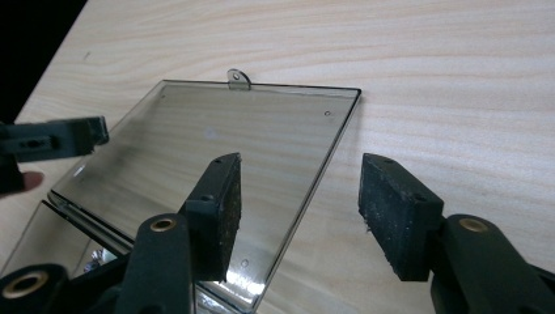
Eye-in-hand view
**The spot at x=62, y=234 or the spot at x=432, y=54, which one's closer?
[a] the spot at x=62, y=234
[b] the spot at x=432, y=54**
b

**The spot at x=301, y=55 or the spot at x=134, y=192, which one's closer?
[a] the spot at x=301, y=55
[b] the spot at x=134, y=192**
a

**The spot at x=338, y=93 or the spot at x=234, y=83, which one's closer?
[a] the spot at x=234, y=83
[b] the spot at x=338, y=93**
b

**please estimate depth for the spot at x=395, y=16
[a] 16.7 centimetres
[b] 25.2 centimetres**
a

